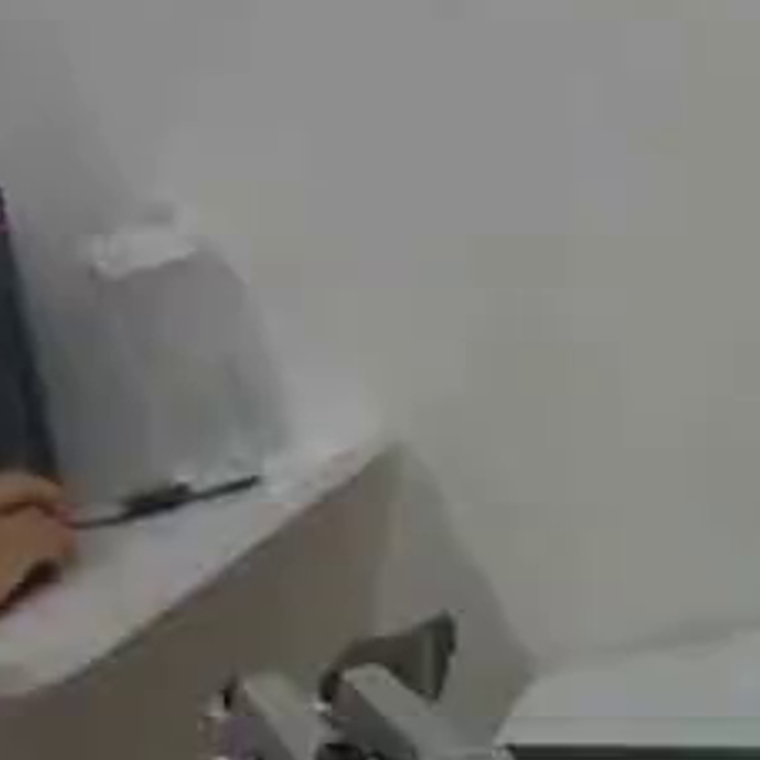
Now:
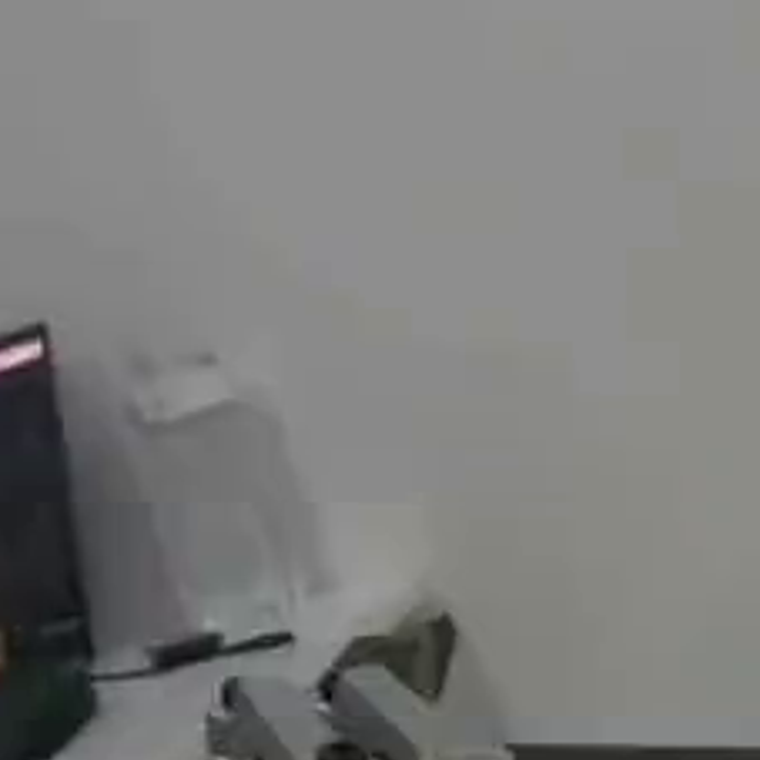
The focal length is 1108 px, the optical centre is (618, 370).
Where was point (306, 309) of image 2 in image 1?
[259, 161]
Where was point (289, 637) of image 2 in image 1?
[256, 481]
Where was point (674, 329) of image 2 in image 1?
[626, 171]
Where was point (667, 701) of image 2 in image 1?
[626, 536]
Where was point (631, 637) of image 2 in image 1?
[589, 476]
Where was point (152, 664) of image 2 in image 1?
[123, 512]
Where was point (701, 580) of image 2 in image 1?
[656, 418]
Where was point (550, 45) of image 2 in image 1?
out of view
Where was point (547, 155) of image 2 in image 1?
out of view
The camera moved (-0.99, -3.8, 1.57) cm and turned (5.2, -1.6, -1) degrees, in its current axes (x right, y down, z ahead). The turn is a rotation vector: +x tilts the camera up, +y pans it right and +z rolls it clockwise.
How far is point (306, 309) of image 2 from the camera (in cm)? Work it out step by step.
Same point in image 1: (259, 161)
Lens distortion: small
Without the rotation = (259, 161) rotated by (-5.2, 1.6, 1) degrees = (300, 259)
Shift in y = 259 - 309 = -50 px
Pixels from centre = 259 - 370 = -111 px
Depth = (focal length · move down - pixels from centre · move ahead) / shift = (1108 · (-3.8) - (-111) · 1.57) / (-50) = (-4210.4 - (-174.27)) / (-50) = -4036.13 / (-50) = 80.7 cm
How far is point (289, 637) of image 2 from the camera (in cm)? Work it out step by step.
Same point in image 1: (256, 481)
Lens distortion: small
Without the rotation = (256, 481) rotated by (-5.2, 1.6, 1) degrees = (283, 576)
Shift in y = 576 - 637 = -61 px
Pixels from centre = 576 - 370 = 206 px
Depth = (focal length · move down - pixels from centre · move ahead) / shift = (1108 · (-3.8) - 206 · 1.57) / (-61) = (-4210.4 - 323.42) / (-61) = -4533.82 / (-61) = 74.3 cm
